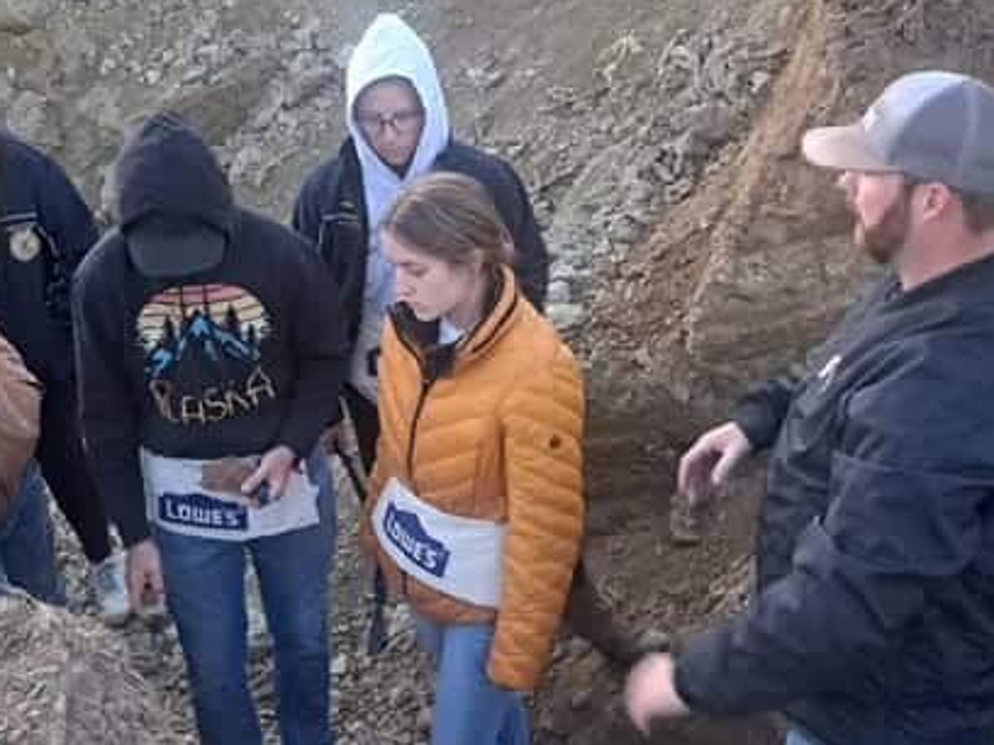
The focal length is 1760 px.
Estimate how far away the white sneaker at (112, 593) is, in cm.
616.4
